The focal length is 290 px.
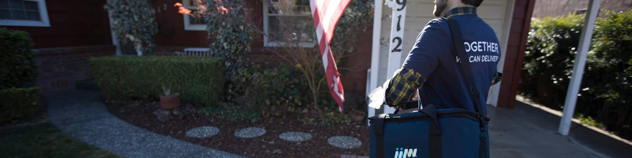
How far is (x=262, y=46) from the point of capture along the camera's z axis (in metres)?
5.81

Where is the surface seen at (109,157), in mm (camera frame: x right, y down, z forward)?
(-2188, 829, 3072)

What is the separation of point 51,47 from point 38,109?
2.34 meters

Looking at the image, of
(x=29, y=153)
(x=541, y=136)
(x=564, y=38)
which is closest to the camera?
(x=29, y=153)

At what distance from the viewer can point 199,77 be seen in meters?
4.62

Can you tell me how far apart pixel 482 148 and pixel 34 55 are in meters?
5.73

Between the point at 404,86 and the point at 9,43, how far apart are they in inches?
200

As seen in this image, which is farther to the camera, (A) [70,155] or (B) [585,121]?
(B) [585,121]

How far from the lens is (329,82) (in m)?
2.58

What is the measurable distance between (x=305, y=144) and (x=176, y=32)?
4.99 m

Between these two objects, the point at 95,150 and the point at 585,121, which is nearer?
the point at 95,150

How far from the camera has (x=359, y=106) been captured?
4.88m

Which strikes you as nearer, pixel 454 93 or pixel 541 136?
pixel 454 93

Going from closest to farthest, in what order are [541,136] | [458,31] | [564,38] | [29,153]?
[458,31]
[29,153]
[541,136]
[564,38]

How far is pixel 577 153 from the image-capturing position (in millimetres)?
3139

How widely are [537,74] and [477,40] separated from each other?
16.9ft

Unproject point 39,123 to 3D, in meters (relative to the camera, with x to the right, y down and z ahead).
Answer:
(-3.73, 0.60, 3.90)

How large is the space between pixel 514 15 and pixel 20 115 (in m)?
7.19

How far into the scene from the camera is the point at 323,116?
4.36 m

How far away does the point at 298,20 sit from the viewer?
4.96m

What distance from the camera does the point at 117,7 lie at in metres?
5.39

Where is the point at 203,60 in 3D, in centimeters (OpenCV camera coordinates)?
(-176, -28, 453)

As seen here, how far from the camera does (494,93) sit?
4895mm
